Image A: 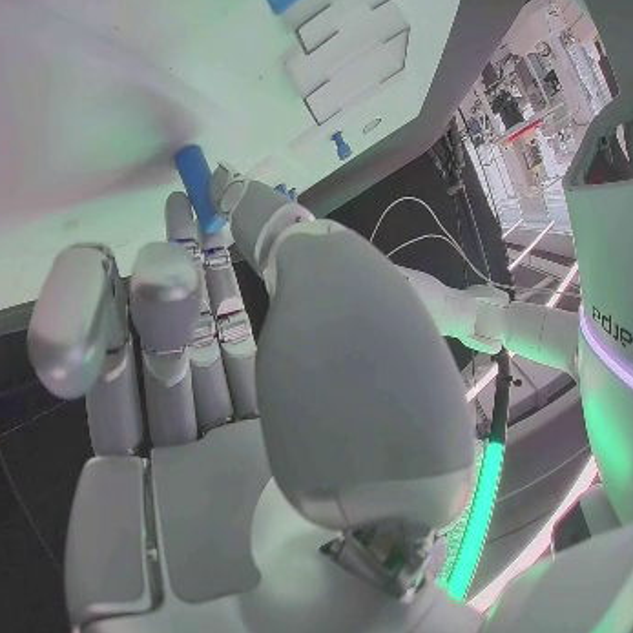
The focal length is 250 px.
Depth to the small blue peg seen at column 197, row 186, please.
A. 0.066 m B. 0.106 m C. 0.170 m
B
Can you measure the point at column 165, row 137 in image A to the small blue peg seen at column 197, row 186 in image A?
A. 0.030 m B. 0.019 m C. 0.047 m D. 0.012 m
A
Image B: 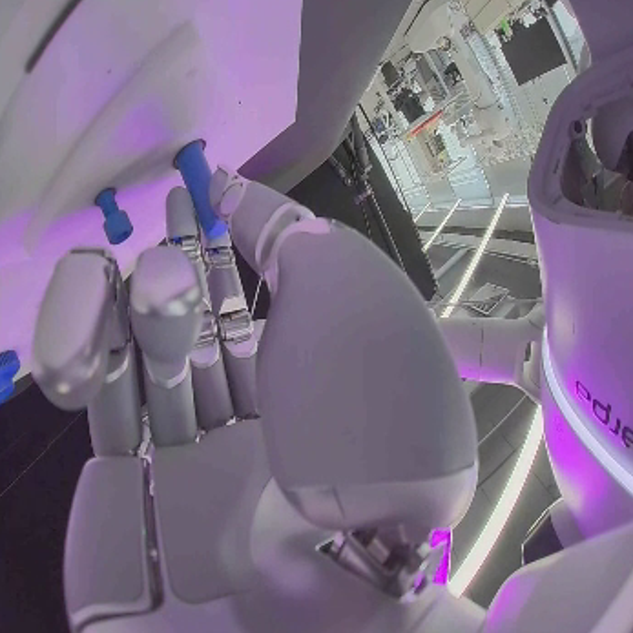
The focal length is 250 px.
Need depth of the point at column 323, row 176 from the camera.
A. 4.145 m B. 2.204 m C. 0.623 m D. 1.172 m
C
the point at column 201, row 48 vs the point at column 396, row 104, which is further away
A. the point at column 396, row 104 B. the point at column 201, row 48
A
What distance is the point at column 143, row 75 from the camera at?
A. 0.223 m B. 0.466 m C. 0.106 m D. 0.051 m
D
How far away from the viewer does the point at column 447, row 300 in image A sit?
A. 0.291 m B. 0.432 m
B
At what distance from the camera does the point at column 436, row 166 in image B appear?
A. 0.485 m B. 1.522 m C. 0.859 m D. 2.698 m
D
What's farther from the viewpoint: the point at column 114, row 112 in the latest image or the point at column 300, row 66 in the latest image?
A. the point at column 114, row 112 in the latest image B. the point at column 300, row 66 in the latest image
B
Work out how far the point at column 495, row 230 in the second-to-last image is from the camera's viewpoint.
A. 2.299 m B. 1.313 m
B
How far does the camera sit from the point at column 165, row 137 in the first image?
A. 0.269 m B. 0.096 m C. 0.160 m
B
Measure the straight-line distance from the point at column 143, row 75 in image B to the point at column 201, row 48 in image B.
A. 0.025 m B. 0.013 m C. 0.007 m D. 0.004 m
A
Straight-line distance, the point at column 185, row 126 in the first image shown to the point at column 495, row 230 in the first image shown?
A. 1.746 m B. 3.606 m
A
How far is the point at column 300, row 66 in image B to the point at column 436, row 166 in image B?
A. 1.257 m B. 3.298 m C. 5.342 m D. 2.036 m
B
